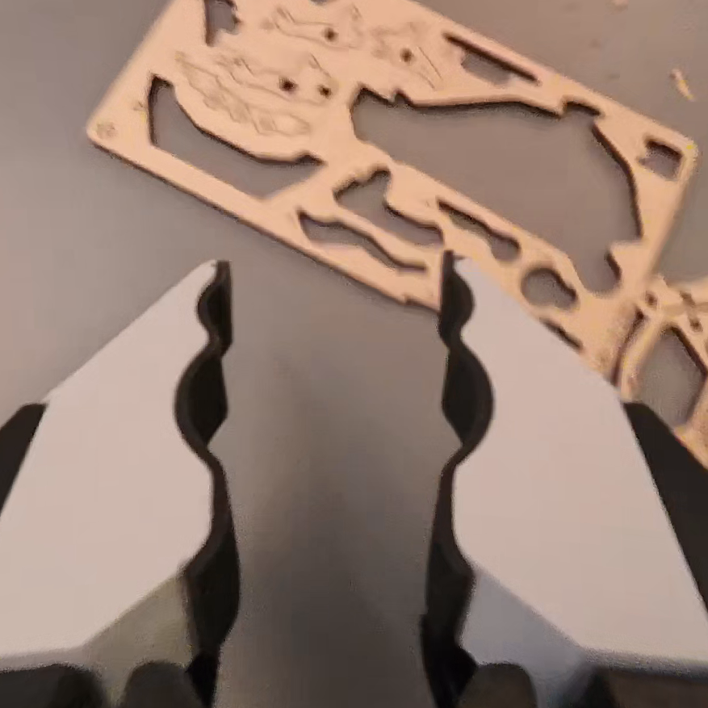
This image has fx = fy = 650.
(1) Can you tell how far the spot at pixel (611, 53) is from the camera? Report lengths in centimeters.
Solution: The distance from the camera to the spot at pixel (611, 53) is 21.3 cm.
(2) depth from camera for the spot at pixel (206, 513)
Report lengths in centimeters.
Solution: Looking through the camera, the spot at pixel (206, 513) is about 7.6 cm away.
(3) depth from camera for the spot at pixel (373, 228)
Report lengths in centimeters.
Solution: The spot at pixel (373, 228) is at a depth of 18.9 cm.
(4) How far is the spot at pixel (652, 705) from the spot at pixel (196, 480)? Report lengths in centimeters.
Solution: A straight line from the spot at pixel (652, 705) to the spot at pixel (196, 480) would be 5.2 cm long.
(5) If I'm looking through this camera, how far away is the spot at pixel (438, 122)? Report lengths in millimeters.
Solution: The spot at pixel (438, 122) lies at roughly 202 mm from the camera.
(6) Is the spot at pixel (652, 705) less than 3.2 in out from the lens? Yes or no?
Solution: Yes.
